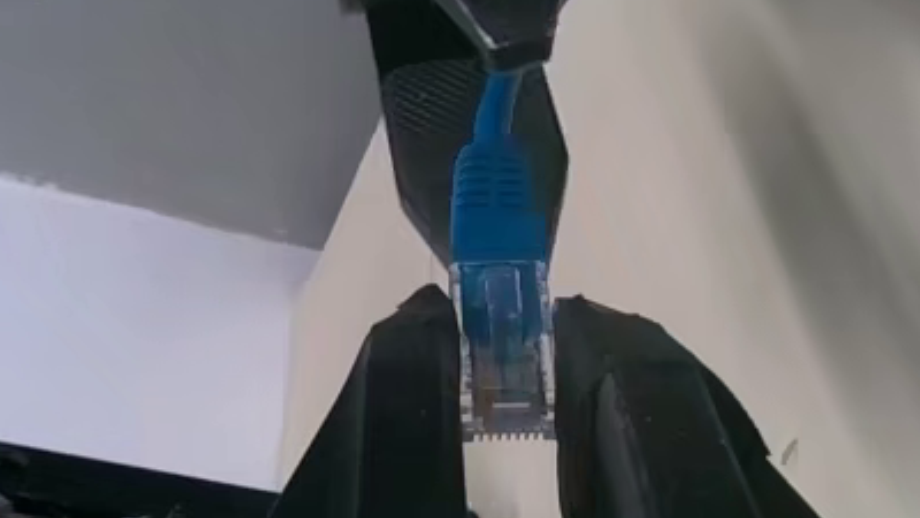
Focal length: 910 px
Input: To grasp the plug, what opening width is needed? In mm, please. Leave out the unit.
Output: 10
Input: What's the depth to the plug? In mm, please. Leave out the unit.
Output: 96
